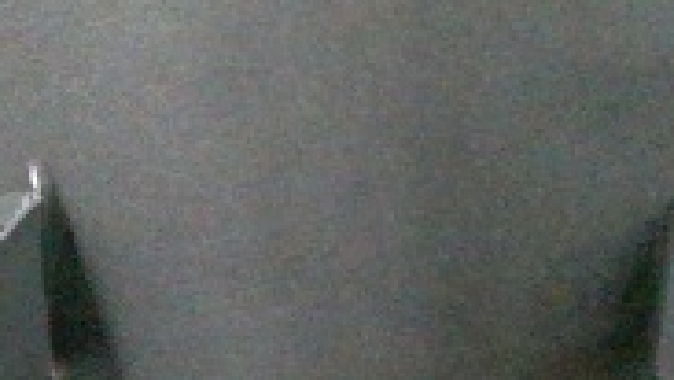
- So how far away from us is the point at (x=642, y=322) in this picture?
- 9.9 centimeters
- i need the depth for the point at (x=543, y=208)
- 9.6 centimeters
- distance camera the point at (x=395, y=175)
- 9.4 centimeters
- The point at (x=123, y=116) — depth?
- 9.2 centimeters
- Work out how far the point at (x=20, y=356) is from the camera's viewpoint.
- 8.3 centimeters
